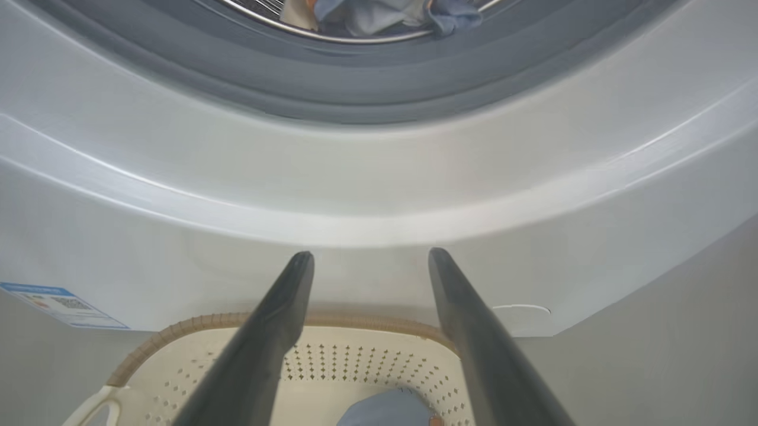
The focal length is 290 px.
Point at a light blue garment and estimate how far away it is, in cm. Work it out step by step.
Pixel: (395, 409)
Opposite edges: (350, 407), (427, 407)
Size in the image = 427 - 350 = 77 px
Actual size ≈ 7.9 cm
Depth = focal length × actual size / size in the image = 290 × 7.9 / 77 = 29.8 cm
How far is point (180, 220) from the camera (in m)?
0.175
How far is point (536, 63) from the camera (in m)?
0.131
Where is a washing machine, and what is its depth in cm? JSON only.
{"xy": [227, 139], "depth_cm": 15.6}
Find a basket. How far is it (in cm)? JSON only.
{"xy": [359, 355], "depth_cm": 29.1}
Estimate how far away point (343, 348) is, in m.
0.283
